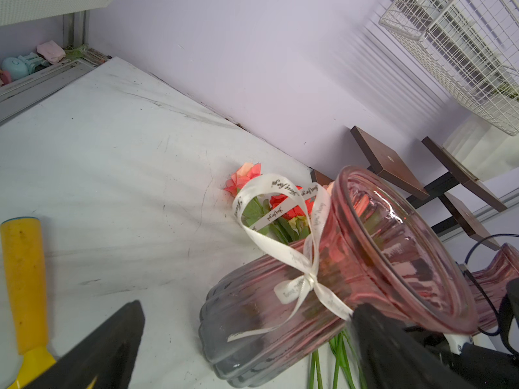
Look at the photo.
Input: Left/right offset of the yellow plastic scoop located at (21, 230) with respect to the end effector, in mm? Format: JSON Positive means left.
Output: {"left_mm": 195}
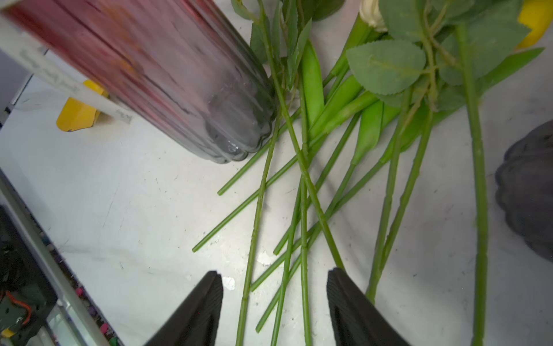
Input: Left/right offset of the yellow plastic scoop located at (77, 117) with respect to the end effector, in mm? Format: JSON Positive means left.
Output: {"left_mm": 266}
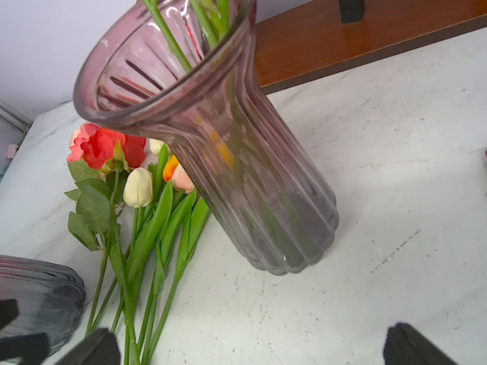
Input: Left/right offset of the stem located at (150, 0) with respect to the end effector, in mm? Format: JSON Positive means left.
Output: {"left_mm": 55}
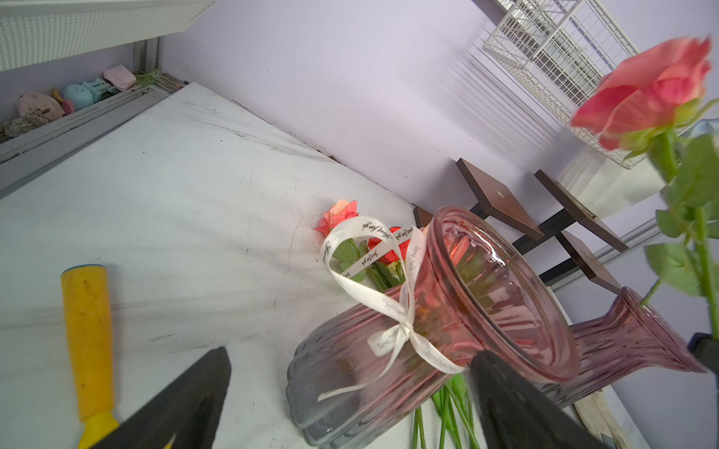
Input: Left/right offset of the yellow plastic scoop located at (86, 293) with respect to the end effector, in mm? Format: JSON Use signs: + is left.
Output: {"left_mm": 199}
